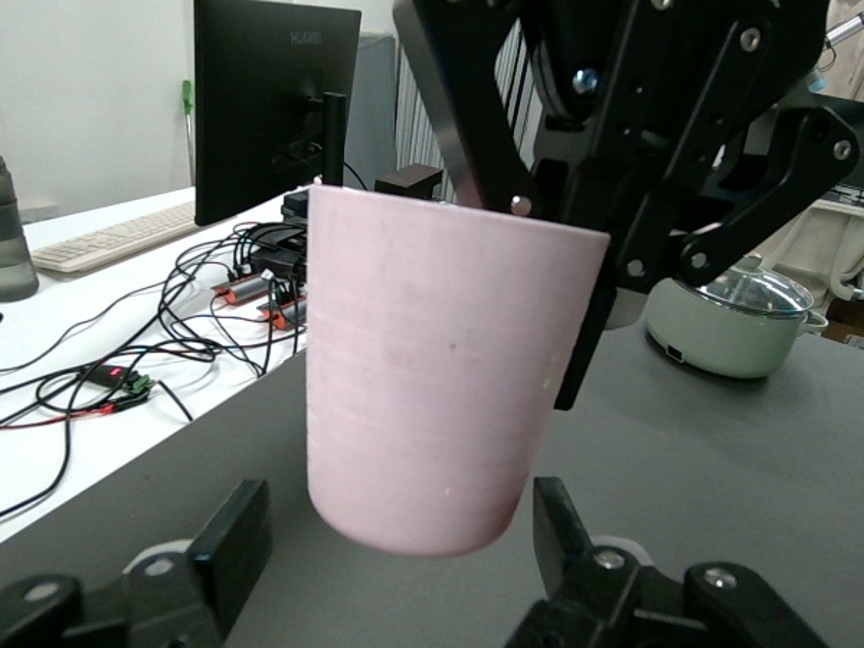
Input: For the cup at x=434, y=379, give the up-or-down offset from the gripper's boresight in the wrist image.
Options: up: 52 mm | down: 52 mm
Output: up: 52 mm
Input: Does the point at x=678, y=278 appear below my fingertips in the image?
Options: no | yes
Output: no
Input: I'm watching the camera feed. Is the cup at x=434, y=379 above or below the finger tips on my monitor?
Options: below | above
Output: above
